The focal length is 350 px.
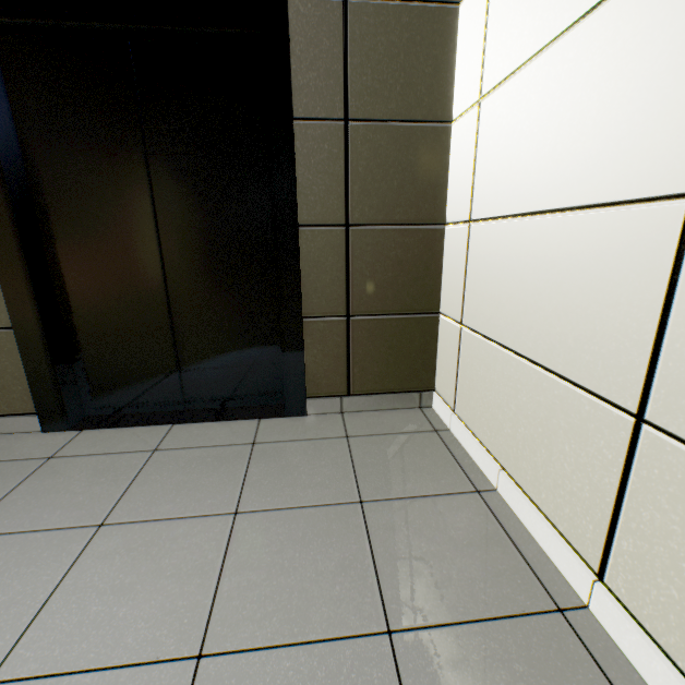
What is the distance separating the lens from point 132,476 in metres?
1.62

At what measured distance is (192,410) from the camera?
2.20m

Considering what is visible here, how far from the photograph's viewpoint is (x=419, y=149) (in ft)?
5.99

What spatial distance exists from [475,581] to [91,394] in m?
2.23

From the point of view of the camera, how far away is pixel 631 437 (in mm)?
862

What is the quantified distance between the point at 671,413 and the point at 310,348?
1.59 meters

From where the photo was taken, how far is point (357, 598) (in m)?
1.05

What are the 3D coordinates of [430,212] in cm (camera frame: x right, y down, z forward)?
(48, -72, 192)

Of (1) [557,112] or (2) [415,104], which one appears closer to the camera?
(1) [557,112]

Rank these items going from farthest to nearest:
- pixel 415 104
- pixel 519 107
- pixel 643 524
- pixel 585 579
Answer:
pixel 415 104 → pixel 519 107 → pixel 585 579 → pixel 643 524

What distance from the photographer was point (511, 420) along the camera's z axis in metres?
1.38

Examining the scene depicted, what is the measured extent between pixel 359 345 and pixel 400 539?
1.09 metres

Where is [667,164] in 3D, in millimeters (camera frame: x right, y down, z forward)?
(700, -385, 749)

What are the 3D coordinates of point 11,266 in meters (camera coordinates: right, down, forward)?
(-1.65, -0.38, 1.75)

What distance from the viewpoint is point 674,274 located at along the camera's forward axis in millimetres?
743

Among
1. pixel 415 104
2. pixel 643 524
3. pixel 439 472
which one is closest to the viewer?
pixel 643 524

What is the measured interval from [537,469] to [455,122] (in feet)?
5.43

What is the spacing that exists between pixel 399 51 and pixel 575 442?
6.17 feet

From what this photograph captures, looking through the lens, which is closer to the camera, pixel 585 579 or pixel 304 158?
pixel 585 579

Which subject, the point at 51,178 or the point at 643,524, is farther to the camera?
the point at 51,178

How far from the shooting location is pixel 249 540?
1.26 meters

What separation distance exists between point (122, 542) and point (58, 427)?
1.14 m

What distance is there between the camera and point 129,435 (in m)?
1.96
